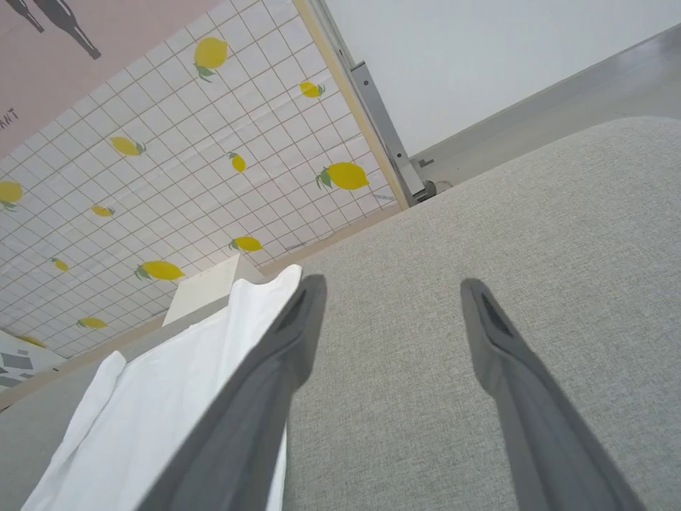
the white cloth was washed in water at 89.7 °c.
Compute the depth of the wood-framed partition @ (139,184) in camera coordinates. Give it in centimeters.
Approximately 87.2 centimetres
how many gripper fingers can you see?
there are two gripper fingers.
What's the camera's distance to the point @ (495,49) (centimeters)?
Approximately 84.4 centimetres
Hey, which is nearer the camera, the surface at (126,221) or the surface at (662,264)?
The surface at (662,264)
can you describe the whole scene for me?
a gripper with two dark grey fingers is held over a grey fabric-like surface, with a white cloth lying on the left. behind it is a panel with a grid and lemon pattern, with a pink section above. a plain white surface and a grey area fill the upper right.
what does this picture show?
it's a tilted view past two gripper fingers of a grey textured surface with a white cloth on it and a lemon-patterned panel behind.
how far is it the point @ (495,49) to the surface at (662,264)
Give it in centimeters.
Approximately 85.9 centimetres
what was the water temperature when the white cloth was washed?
it was washed at 89.7 °c.
